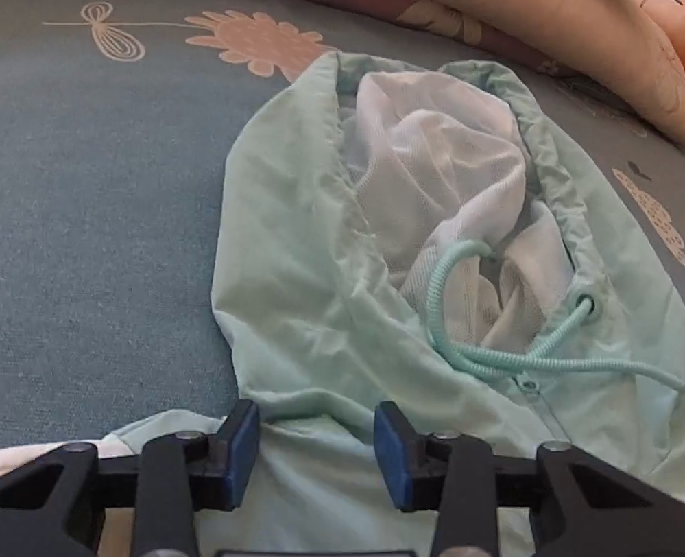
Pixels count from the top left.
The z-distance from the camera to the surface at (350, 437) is six inches.
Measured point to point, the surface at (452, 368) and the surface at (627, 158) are twenty inches apart.
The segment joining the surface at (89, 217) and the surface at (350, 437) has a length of six inches.
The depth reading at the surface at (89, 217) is eight inches.
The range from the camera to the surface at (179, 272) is eight inches.
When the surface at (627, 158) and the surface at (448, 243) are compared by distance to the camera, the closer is the surface at (448, 243).
